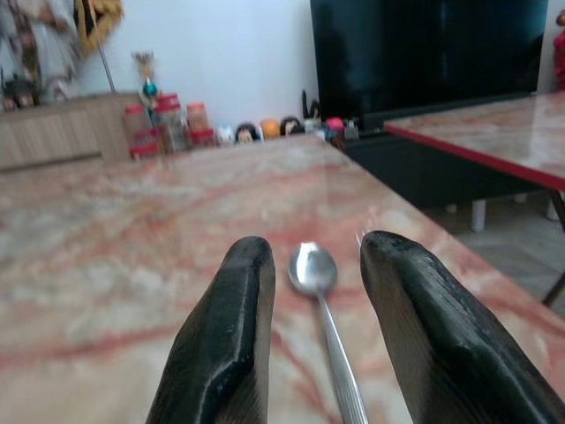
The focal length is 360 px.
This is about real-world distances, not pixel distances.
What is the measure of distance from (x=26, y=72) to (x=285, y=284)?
1.549 metres

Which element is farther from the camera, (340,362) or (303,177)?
(303,177)

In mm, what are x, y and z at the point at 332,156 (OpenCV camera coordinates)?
(97, -101, 699)

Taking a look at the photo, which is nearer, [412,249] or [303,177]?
[412,249]

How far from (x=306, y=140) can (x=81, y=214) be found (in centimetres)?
51.5

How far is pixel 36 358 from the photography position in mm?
258

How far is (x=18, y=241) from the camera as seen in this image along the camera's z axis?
1.601 ft

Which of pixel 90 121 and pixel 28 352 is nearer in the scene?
pixel 28 352

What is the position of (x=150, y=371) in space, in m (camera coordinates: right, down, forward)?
(-0.085, 0.104, 0.231)

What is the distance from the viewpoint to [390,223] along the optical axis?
0.383m

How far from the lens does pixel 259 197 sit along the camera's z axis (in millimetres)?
526

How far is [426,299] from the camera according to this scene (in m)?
0.067

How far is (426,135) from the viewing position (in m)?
0.766

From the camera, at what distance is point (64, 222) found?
54.5 cm

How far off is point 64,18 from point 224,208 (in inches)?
53.05

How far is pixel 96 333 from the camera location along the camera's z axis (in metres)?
0.274

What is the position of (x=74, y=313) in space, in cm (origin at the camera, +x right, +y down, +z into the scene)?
(-17.6, 8.8, 30.5)

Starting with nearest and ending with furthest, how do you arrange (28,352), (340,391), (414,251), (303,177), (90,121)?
(414,251) < (340,391) < (28,352) < (303,177) < (90,121)

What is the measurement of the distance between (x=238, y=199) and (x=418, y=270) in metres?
0.466

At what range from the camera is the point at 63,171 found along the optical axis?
0.898 metres

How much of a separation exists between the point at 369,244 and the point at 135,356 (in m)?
0.212

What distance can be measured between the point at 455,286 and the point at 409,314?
0.034 ft

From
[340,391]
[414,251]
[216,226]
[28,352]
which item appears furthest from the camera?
[216,226]
